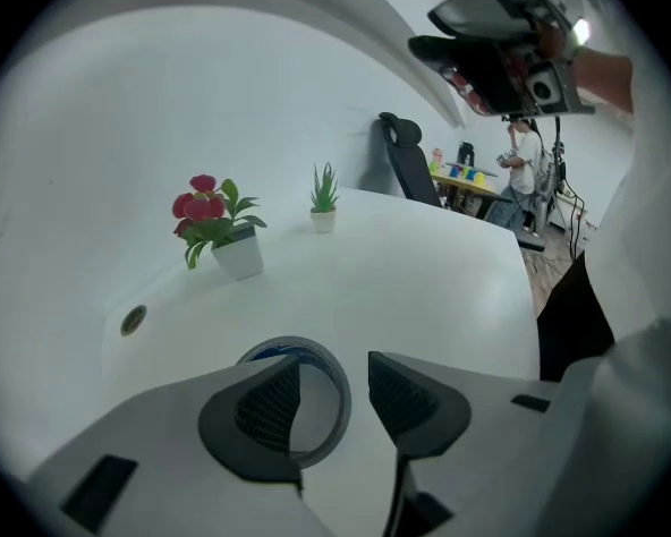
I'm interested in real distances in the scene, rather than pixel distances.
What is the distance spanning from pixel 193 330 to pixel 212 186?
18.7cm

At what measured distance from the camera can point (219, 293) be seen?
0.753 ft

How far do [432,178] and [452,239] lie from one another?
1.010 meters

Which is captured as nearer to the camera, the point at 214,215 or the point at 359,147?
the point at 214,215

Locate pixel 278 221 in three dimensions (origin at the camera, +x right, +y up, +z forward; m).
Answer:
(-0.144, 0.119, 0.414)

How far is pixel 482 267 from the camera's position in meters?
0.238

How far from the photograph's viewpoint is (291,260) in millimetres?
282

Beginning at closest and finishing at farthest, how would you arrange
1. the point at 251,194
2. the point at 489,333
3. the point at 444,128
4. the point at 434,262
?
1. the point at 489,333
2. the point at 434,262
3. the point at 251,194
4. the point at 444,128

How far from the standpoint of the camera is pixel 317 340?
0.560ft

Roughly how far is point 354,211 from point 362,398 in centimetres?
40.4

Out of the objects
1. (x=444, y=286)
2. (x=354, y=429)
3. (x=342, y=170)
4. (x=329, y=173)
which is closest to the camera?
(x=354, y=429)

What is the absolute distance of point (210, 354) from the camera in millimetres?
157

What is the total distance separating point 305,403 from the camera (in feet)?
0.409

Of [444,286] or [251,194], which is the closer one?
[444,286]

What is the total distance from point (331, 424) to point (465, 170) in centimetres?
154.4

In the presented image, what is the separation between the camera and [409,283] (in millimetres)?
224

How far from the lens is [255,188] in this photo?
0.390 metres

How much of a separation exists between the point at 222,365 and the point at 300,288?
0.133 m

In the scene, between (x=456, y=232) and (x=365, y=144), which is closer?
(x=456, y=232)

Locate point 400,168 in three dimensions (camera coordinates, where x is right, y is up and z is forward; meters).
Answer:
(0.252, 0.393, 0.590)

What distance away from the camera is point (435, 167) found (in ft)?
3.690

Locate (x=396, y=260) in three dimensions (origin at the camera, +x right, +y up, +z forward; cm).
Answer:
(9.8, 1.4, 26.6)

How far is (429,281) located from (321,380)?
7.44 inches
